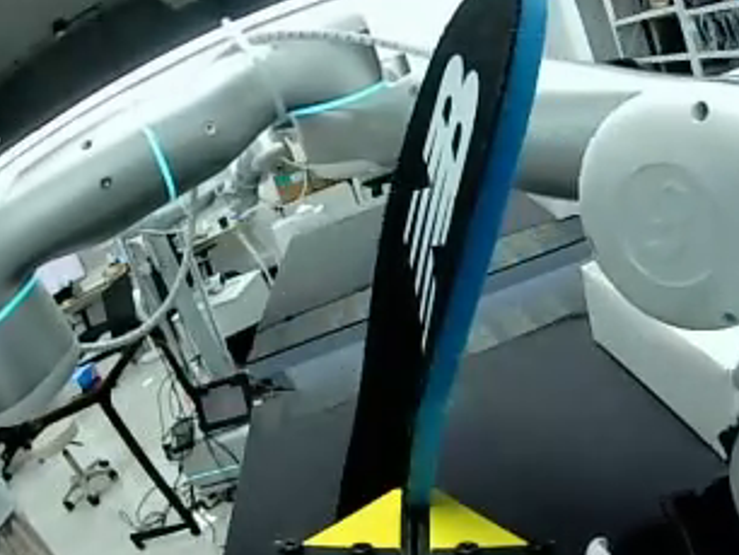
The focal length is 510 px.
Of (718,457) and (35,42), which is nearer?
(718,457)

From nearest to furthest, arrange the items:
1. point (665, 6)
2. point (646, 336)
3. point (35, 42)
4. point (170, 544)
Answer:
point (646, 336) < point (170, 544) < point (665, 6) < point (35, 42)

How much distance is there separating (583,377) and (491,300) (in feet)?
1.299

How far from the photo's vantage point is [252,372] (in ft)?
4.313

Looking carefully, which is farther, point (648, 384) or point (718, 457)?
point (648, 384)

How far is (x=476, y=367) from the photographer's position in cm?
88.8

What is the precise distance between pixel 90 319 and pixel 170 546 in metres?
3.600

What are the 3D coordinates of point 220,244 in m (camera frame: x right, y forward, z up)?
(-1.339, 4.438, 0.301)

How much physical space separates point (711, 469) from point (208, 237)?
4400mm

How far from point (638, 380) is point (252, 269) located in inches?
160.43

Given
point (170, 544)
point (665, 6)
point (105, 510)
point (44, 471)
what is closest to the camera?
point (170, 544)

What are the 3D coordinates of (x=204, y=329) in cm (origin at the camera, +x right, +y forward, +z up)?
(-73.2, 215.0, -22.1)

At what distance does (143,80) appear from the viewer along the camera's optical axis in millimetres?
4309

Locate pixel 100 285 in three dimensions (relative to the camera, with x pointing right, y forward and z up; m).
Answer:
(-2.724, 4.616, -0.051)

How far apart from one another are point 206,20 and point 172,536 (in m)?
4.322

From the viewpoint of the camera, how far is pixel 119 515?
7.151 feet

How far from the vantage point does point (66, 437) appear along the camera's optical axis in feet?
7.710

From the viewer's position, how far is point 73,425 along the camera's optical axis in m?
2.436

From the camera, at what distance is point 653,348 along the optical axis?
59.2cm

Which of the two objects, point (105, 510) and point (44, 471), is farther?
point (44, 471)

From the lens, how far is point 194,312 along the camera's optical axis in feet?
7.037

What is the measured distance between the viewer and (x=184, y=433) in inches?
77.66

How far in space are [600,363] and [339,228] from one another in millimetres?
1827
